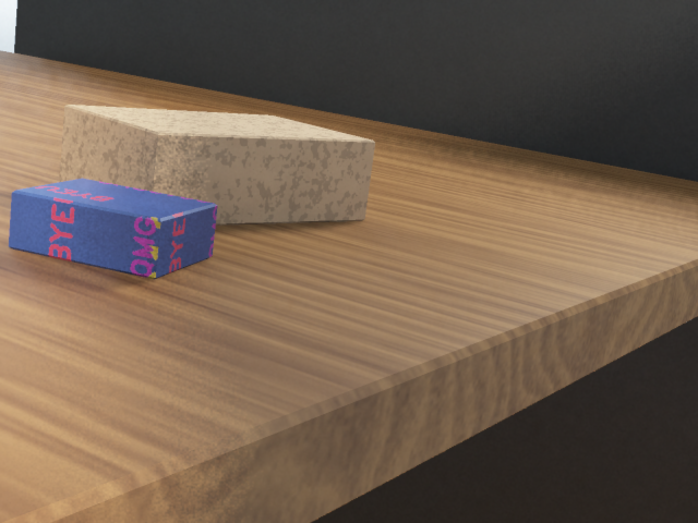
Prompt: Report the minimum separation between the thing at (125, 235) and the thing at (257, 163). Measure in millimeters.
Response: 25 mm

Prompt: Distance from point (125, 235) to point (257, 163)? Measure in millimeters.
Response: 105 mm

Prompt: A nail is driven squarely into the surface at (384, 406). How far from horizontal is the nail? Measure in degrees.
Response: 0°

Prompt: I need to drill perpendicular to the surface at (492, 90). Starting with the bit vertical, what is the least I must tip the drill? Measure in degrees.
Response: 90°

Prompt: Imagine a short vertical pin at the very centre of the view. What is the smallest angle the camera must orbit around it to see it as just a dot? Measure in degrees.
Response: 78°

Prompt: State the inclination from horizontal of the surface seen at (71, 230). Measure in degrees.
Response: 90°

